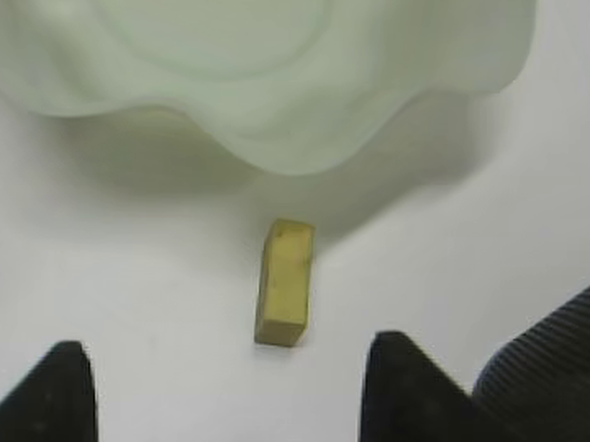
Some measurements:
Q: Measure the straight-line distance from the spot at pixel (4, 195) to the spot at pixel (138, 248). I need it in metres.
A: 0.042 metres
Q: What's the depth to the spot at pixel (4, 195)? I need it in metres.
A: 0.231 metres
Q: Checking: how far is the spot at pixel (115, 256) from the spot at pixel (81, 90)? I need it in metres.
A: 0.058 metres
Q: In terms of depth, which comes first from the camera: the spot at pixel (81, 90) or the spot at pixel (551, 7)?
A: the spot at pixel (81, 90)
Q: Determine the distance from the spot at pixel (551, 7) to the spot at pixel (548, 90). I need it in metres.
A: 0.038 metres
